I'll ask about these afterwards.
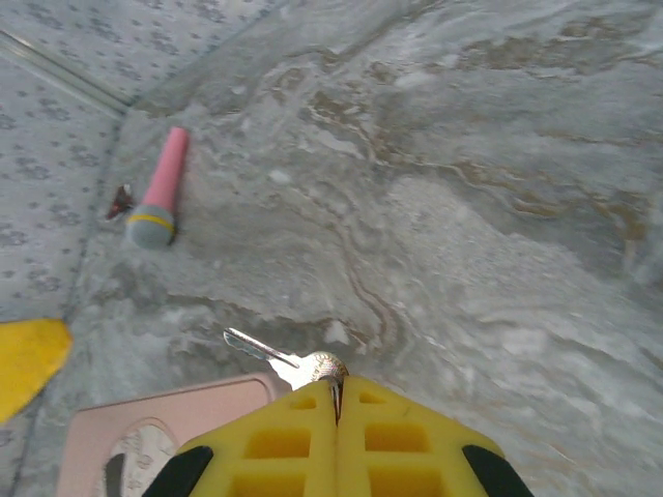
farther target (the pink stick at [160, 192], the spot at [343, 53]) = pink stick at [160, 192]
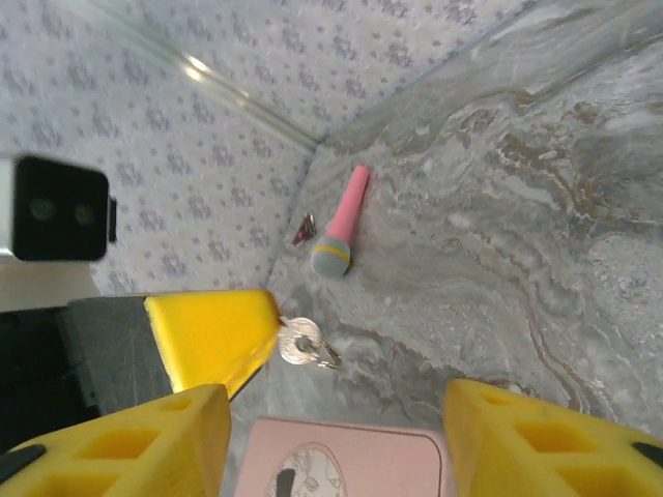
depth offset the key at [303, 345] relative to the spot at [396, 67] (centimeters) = -49.1
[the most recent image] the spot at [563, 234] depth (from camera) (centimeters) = 30.2
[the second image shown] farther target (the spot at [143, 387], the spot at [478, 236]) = spot at [478, 236]
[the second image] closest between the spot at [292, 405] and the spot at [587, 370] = spot at [587, 370]
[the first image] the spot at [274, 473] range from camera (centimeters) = 5.9
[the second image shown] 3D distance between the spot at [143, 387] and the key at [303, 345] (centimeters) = 5.1
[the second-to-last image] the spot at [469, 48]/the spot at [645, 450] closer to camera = spot at [645, 450]
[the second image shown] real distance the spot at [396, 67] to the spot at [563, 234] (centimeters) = 43.2
